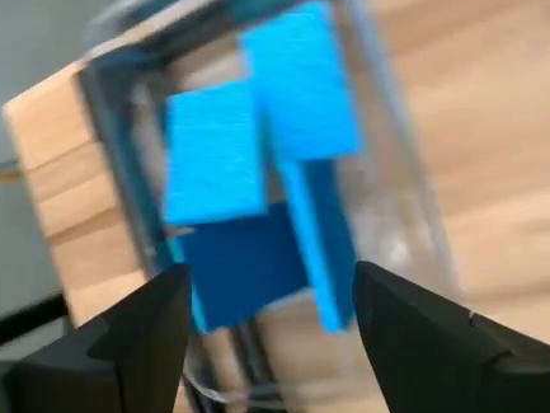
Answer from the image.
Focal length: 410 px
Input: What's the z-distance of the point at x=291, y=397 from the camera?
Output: About 33.1 centimeters from the camera.
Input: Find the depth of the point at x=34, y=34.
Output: Approximately 134.8 centimeters.
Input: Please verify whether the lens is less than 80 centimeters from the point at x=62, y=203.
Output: yes
